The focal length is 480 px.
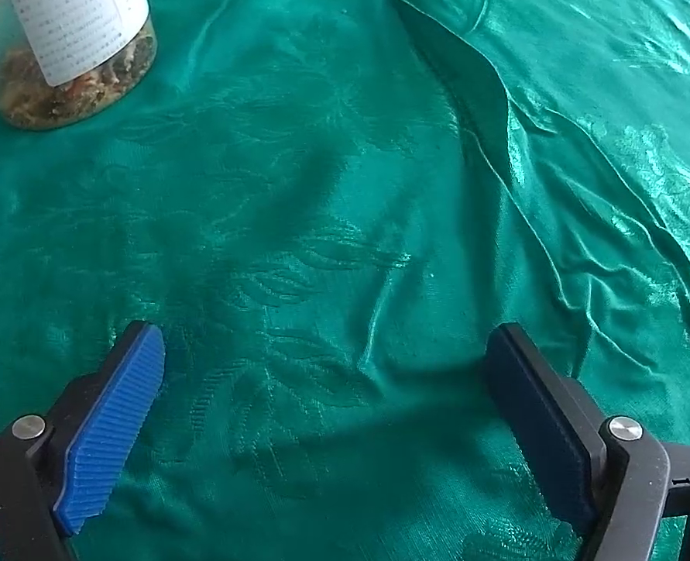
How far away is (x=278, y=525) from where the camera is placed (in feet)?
0.325

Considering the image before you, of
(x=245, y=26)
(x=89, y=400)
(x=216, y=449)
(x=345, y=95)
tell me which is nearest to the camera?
(x=89, y=400)

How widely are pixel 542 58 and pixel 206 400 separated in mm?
191

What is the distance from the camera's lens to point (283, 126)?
157 mm

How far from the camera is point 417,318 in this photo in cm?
12.5

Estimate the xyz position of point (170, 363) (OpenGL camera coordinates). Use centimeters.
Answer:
(-4.4, -2.3, -11.7)

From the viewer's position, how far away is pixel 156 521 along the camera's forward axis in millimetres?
98

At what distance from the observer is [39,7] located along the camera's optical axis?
4.48 inches

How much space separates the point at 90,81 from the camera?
0.150 m

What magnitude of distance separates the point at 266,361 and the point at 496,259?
6.9 centimetres

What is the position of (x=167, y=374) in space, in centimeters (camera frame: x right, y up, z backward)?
(-4.5, -2.5, -11.6)

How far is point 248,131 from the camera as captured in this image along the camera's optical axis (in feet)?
0.512

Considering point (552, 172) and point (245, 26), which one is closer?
point (552, 172)

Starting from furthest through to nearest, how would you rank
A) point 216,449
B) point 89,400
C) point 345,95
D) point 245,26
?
point 245,26 > point 345,95 > point 216,449 > point 89,400

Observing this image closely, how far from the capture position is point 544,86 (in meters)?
0.174

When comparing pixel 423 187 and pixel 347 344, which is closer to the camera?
pixel 347 344

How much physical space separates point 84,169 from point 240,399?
0.100 metres

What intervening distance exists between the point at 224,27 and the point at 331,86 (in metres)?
0.066

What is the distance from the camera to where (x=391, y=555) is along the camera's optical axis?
9.6 centimetres

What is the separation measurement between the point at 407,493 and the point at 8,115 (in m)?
0.197

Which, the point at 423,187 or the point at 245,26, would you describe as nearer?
the point at 423,187

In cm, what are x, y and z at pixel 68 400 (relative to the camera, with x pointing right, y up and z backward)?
(-5.3, -2.6, -8.1)

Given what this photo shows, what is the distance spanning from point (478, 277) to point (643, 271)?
0.185ft
